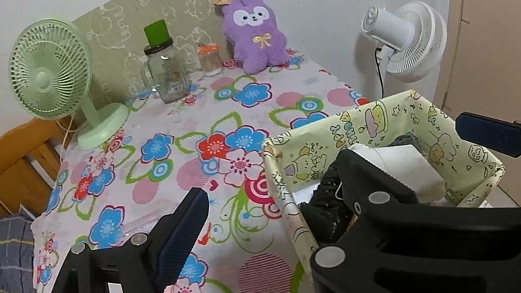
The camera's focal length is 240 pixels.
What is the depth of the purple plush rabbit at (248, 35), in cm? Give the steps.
Physical size: about 11.5 cm
Edges: (232, 42), (276, 24)
Apparent size = sqrt((276 - 232)^2 + (42 - 24)^2) = 48 px
Depth = focal length * physical size / apparent size = 240 * 11.5 / 48 = 57.5 cm
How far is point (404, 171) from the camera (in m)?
0.185
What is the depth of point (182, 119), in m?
0.449
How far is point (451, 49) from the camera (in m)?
0.970
